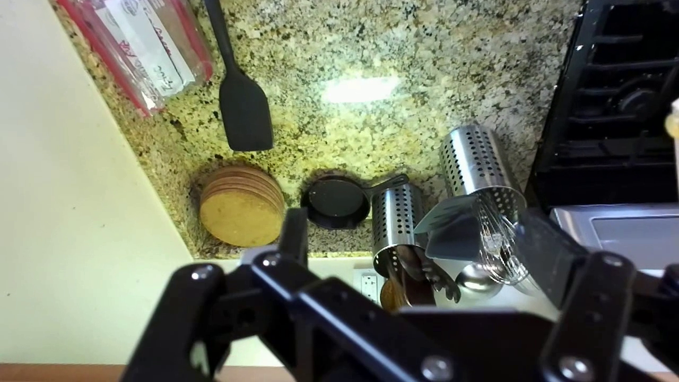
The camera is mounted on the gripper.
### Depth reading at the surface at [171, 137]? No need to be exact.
Approximately 0.80 metres.

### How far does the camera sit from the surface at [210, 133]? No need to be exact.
Approximately 0.79 metres.

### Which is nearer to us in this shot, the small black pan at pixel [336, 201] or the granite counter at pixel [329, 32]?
The granite counter.

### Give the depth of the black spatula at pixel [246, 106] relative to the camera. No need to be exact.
Approximately 0.74 metres.

